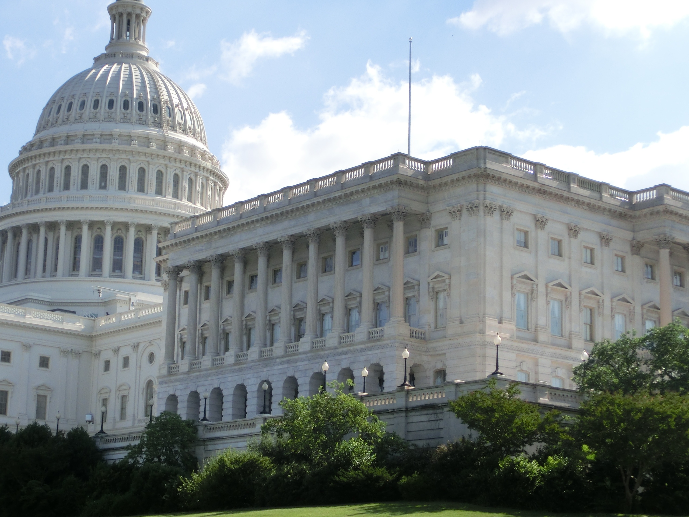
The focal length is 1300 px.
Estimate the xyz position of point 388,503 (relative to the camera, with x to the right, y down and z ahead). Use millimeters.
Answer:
(1839, 10318, 54769)

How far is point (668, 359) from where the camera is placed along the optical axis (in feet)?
222

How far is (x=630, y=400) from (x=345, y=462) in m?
13.8

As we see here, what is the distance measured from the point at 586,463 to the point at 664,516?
3882mm

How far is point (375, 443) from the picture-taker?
6126 centimetres

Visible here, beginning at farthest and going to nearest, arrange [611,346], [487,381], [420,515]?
[611,346]
[487,381]
[420,515]

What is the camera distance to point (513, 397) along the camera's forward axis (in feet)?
188

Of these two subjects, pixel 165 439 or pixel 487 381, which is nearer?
pixel 487 381

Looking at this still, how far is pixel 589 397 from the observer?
62.5m

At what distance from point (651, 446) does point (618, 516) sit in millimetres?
3388

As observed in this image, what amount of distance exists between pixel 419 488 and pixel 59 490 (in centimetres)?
2413

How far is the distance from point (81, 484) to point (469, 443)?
25078mm

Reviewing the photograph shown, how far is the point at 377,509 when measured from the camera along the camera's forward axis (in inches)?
2054

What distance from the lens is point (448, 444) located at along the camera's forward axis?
189 ft

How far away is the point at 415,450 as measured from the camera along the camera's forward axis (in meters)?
59.6

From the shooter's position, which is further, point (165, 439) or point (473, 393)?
point (165, 439)

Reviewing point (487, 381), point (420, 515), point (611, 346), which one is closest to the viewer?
point (420, 515)

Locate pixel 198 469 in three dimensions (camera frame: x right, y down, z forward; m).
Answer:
(-8.51, 12.34, 75.51)

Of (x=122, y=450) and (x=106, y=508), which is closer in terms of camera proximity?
(x=106, y=508)

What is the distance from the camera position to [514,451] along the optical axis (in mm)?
55369

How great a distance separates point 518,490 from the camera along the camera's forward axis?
5189 cm

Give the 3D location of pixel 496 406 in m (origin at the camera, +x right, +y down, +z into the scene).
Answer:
(6.41, 6.25, 55.34)

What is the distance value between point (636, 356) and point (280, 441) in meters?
20.2
